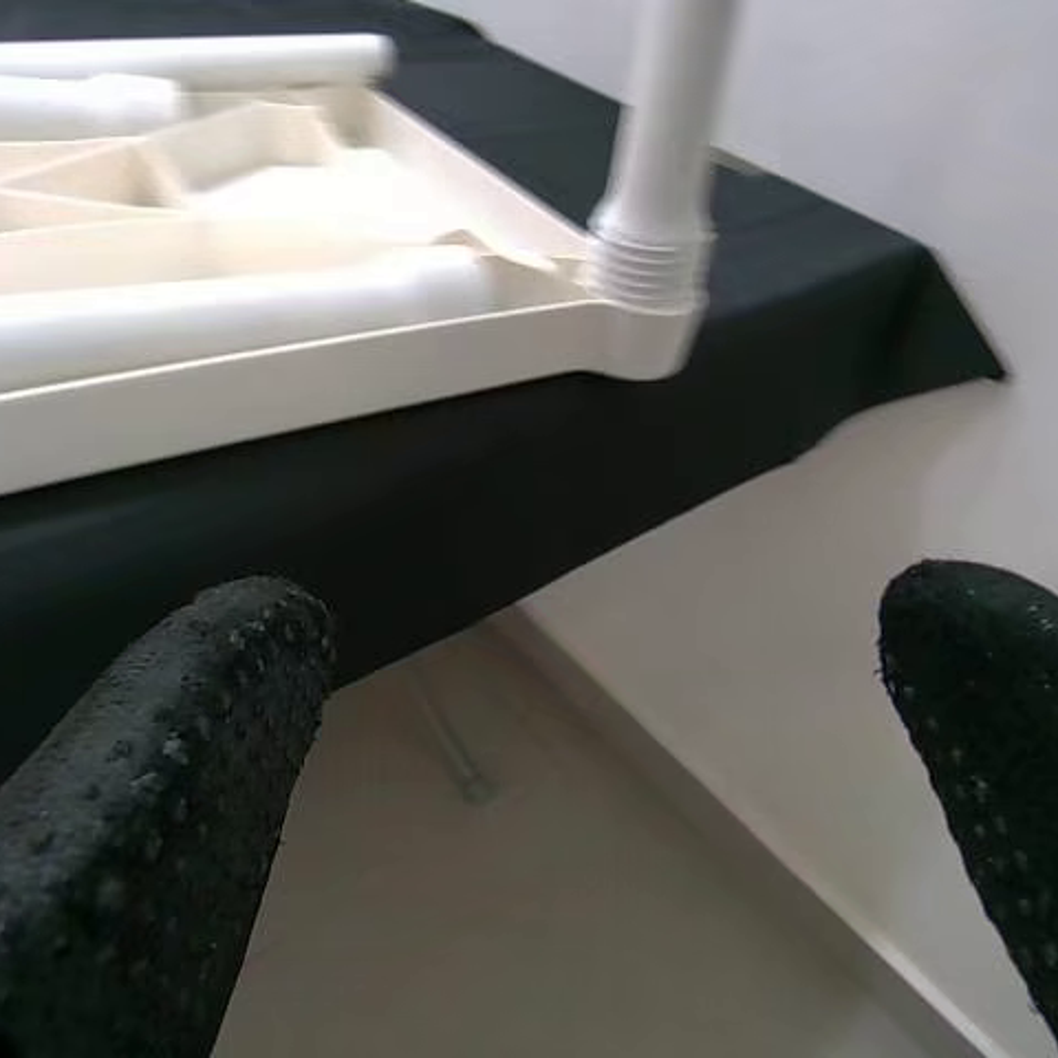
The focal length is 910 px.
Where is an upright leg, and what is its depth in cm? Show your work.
Position in the image: (664, 155)
Endpoints: (617, 145), (713, 157)
Size in the image = √((713 - 617)² + (157 - 145)²) = 97 px
Real size ≈ 4.1 cm
Distance = focal length × real size / size in the image = 910 × 4.1 / 97 = 38.5 cm
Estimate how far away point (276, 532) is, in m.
0.305
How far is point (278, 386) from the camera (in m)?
0.308
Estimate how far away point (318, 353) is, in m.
0.313
